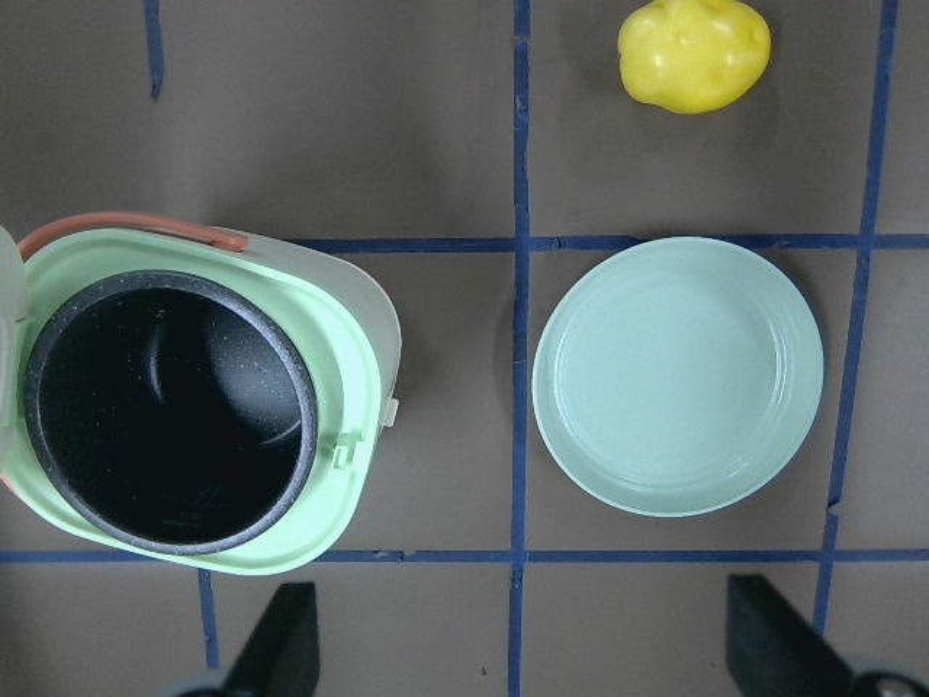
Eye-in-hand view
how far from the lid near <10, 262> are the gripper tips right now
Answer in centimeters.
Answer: roughly 27.8 cm
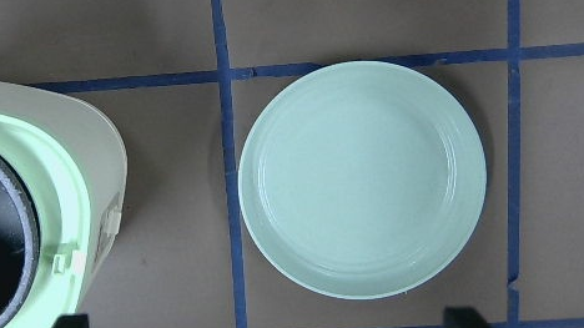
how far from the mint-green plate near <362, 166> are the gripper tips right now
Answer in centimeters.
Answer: roughly 34.7 cm
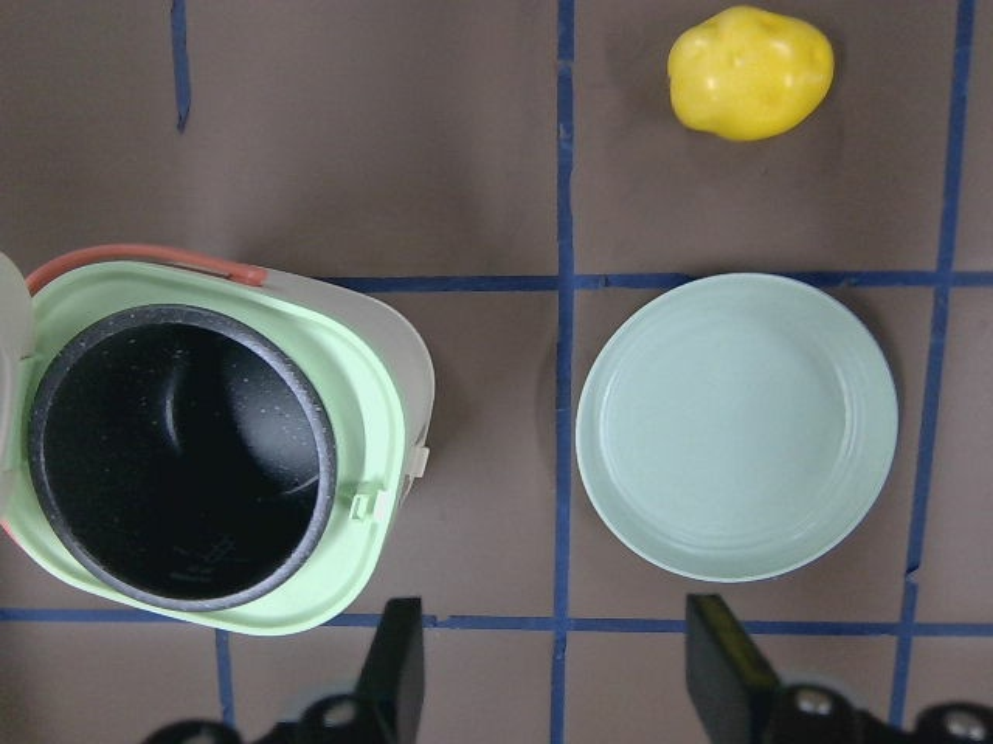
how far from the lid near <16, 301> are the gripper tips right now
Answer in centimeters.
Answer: roughly 27.6 cm
